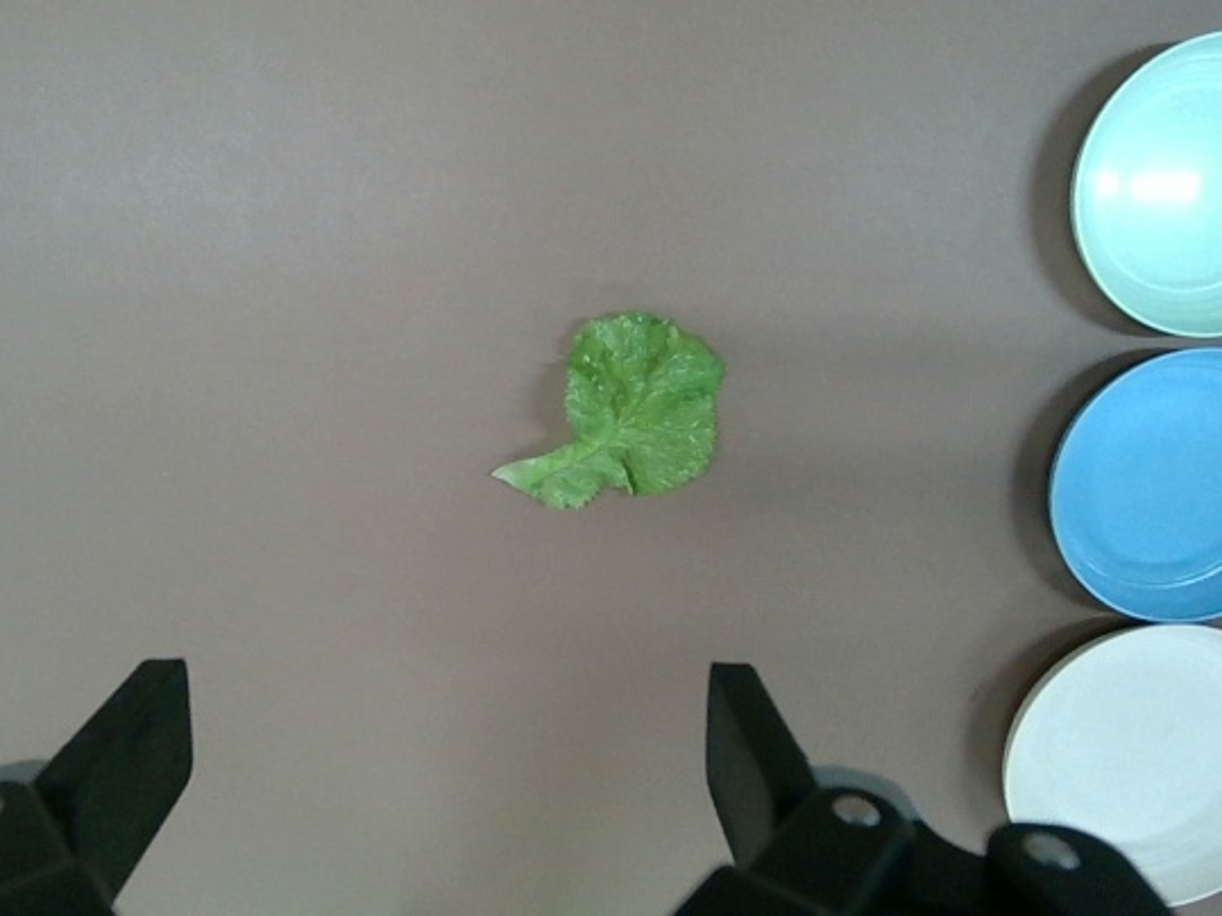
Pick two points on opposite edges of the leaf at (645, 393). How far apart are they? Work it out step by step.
Actual size ≈ 14.3 cm
Edge pixels: (578, 507), (682, 331)
Size in pixels = √((682 − 578)² + (507 − 331)²) = 204 px
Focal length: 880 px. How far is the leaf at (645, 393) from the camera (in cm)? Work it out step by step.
Distance = focal length × actual size ÷ size in pixels = 880 × 14.3 ÷ 204 = 61.7 cm
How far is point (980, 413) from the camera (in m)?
0.625
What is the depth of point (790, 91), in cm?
58.9
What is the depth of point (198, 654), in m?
0.645
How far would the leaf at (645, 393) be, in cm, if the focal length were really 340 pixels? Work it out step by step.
Distance = focal length × actual size ÷ size in pixels = 340 × 14.3 ÷ 204 = 23.8 cm
